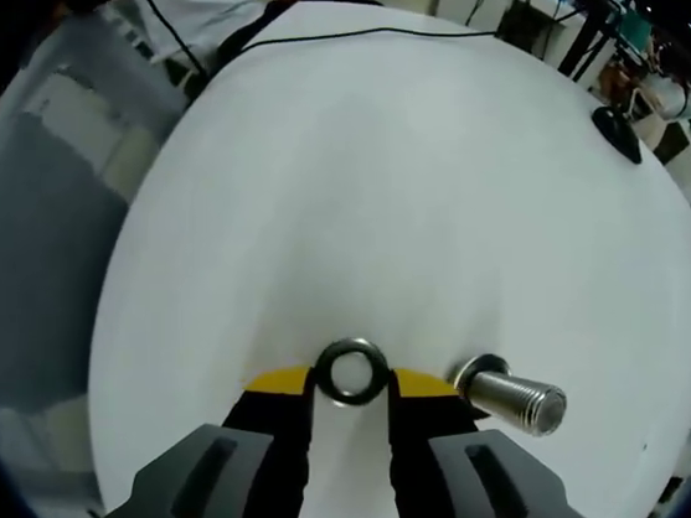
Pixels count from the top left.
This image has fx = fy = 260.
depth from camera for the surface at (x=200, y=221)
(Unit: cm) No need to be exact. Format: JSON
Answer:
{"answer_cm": 14}
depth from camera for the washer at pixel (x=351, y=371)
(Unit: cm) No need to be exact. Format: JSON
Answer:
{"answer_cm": 12}
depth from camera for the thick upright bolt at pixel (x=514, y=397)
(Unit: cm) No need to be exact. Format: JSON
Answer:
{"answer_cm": 7}
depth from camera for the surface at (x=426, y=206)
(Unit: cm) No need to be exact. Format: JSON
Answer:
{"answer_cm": 14}
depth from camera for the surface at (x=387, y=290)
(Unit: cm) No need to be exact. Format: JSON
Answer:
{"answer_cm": 13}
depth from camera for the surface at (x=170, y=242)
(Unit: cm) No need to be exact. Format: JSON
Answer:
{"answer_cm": 14}
